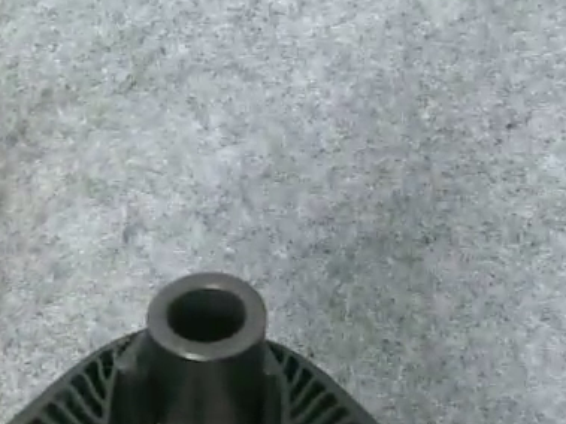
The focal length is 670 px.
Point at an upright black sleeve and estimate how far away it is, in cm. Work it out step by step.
Location: (206, 385)
Edge pixels: (119, 373), (264, 382)
Size in pixels = √((264 - 119)² + (382 - 373)²) = 145 px
Real size ≈ 2.4 cm
Depth = focal length · real size / size in pixels = 670 · 2.4 / 145 = 11.1 cm
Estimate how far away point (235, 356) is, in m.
0.10
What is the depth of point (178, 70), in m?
0.28
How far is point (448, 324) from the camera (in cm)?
22.3
